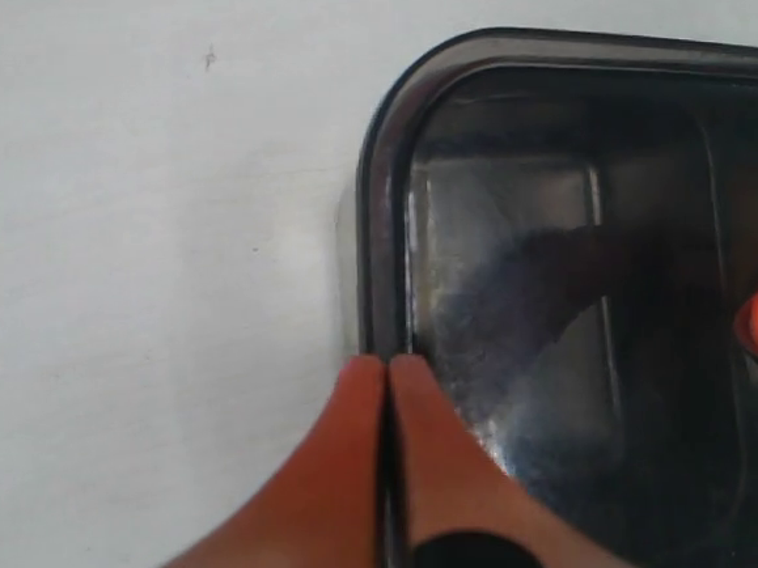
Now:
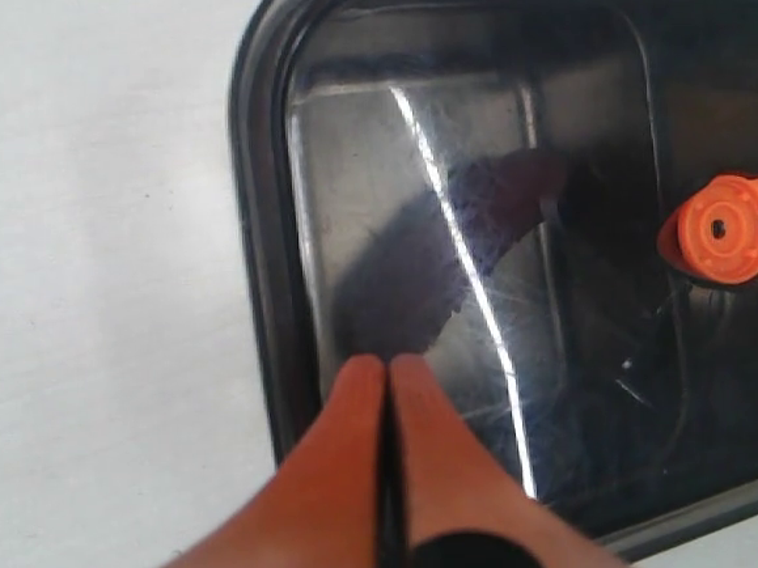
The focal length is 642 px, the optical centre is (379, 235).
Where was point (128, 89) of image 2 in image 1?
[249, 153]
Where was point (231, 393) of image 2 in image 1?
hidden
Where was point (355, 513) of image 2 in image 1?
on the gripper
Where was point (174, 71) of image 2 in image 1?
[289, 140]
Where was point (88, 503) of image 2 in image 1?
[172, 538]
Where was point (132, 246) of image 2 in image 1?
[238, 293]
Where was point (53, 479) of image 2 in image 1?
[143, 510]
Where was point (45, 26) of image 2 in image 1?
[186, 95]
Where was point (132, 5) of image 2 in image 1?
[260, 83]
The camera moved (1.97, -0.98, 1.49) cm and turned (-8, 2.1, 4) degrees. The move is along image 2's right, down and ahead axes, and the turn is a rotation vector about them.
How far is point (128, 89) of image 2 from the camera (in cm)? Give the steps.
Match in image 1: (249, 153)
Lens distortion: small
With the camera's turn undone = (249, 153) rotated by (8, -2.1, -4) degrees = (212, 69)
Parallax in x = 212 − 128 = 84 px
Pixels from centre = 212 − 379 = -167 px
Depth = (focal length × move right − pixels from centre × move ahead) / parallax = (642 × 1.97 − (-167) × 1.49) / 84 = (1264.74 − (-248.83)) / 84 = 1513.57 / 84 = 18.0 cm
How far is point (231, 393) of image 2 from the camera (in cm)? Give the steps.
Match in image 1: hidden, so can't triangulate
Depth ≈ 19.8 cm
